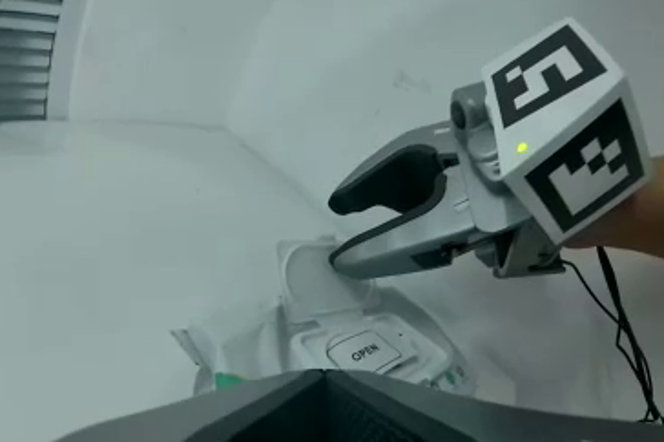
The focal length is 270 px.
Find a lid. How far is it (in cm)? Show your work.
Position in the image: (316, 293)
Edges: (323, 239), (332, 317)
Size in pixels = sqrt((332 - 323)^2 + (317 - 239)^2) = 79 px
Real size: about 5.4 cm
Distance from the camera = focal length * real size / size in pixels = 270 * 5.4 / 79 = 18.5 cm
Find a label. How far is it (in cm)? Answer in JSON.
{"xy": [360, 351], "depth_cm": 15.8}
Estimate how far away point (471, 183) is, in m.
0.141
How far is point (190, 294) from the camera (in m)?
0.188
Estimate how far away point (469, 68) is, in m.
0.271
